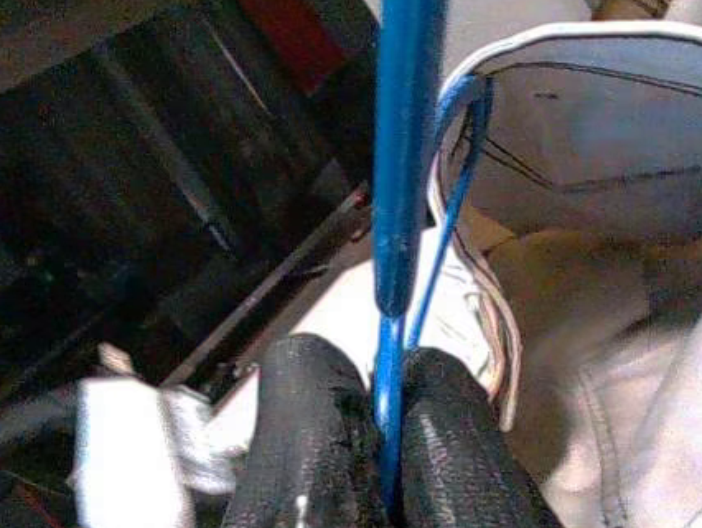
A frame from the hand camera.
Q: how far is the spot at (266, 487) from the spot at (630, 292) in real life
I need it in meters.
A: 0.361 m
Q: Find the depth of the spot at (648, 418). I need it in meters.
A: 0.316 m
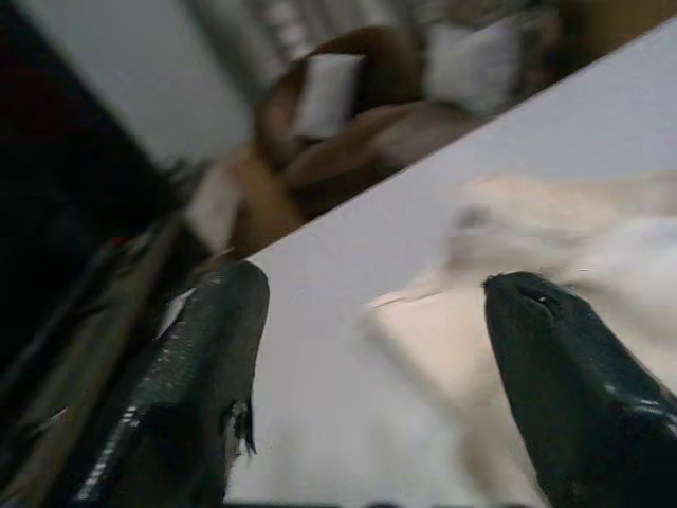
Q: how far is the spot at (652, 185) from the spot at (395, 293) in real life
I need it in meters.
A: 0.221 m
Q: Find the depth of the spot at (524, 227). I need it in meters.
A: 0.339 m
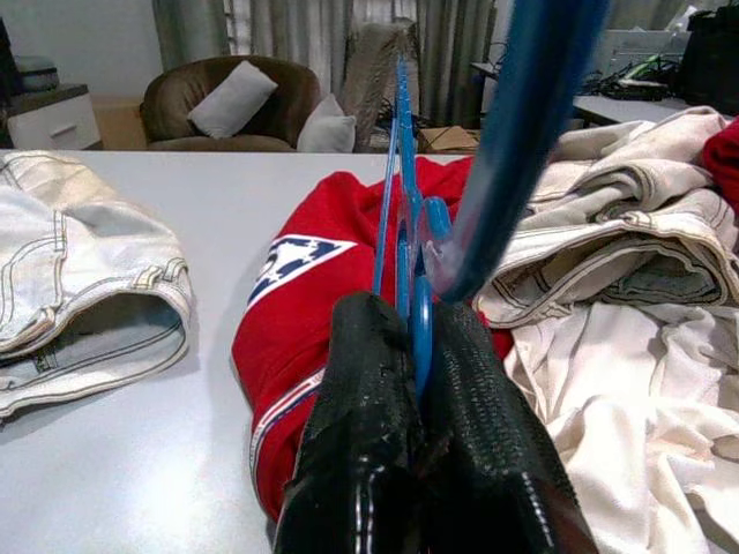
Q: how far is the spot at (343, 374) from the spot at (601, 193) in real life
I need it in meters.
A: 0.319 m
Q: Find the depth of the spot at (251, 349). I need it in meters.
A: 0.295 m
